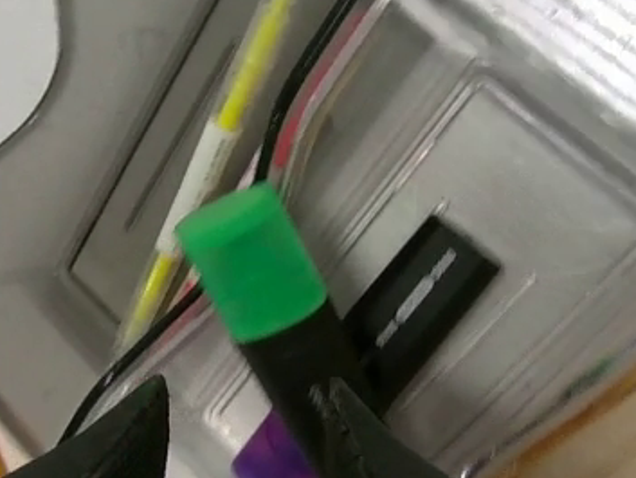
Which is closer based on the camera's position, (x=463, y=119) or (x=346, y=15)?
(x=346, y=15)

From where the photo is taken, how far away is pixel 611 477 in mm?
191

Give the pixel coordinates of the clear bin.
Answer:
(564, 215)

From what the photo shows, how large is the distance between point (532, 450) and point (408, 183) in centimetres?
8.4

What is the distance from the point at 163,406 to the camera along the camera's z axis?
5.17 inches

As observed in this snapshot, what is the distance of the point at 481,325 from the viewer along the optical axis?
0.203 m

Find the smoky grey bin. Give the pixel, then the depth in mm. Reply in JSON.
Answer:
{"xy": [60, 233], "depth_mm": 259}

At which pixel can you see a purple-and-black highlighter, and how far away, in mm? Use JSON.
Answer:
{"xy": [420, 282], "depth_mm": 196}

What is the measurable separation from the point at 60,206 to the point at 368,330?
12.2cm

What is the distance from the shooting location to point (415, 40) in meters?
0.206

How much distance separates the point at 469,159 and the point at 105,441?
5.32 inches

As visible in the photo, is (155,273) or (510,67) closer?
(510,67)

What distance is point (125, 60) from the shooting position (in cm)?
22.6

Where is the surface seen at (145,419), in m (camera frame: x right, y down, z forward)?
(-0.030, 0.031, 0.117)

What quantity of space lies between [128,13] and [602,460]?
18.7 centimetres

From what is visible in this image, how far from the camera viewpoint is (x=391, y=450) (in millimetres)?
102

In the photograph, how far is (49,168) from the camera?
231 mm

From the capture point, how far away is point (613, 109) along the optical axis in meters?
0.187

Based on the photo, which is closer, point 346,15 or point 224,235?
point 346,15

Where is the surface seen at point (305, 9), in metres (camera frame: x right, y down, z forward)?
(-0.003, -0.057, 0.184)

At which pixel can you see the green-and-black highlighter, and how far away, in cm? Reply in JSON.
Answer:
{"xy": [249, 260], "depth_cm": 17.1}
